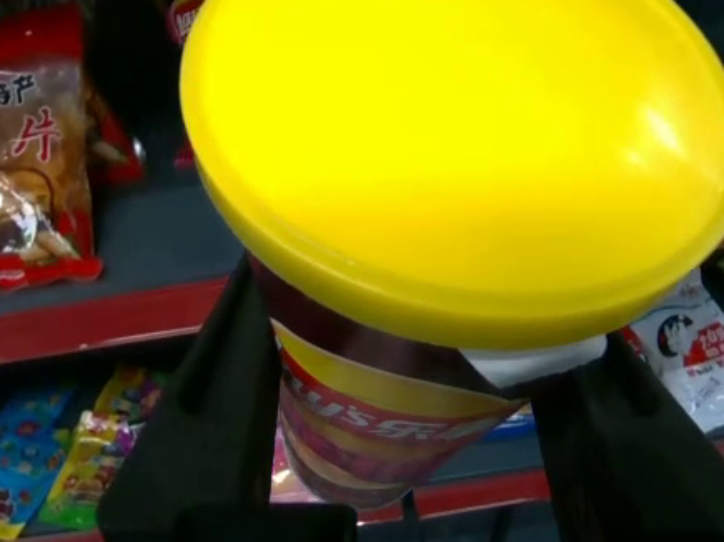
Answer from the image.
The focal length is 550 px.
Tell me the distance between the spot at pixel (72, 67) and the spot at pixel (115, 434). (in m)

0.537

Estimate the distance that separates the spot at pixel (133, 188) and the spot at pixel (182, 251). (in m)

0.142

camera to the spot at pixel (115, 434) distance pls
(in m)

0.796

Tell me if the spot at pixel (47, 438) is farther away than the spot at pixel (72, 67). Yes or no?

yes

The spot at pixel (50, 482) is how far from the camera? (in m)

0.763

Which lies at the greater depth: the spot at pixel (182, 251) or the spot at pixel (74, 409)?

spot at pixel (74, 409)

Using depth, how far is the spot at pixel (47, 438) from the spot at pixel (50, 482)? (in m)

0.080

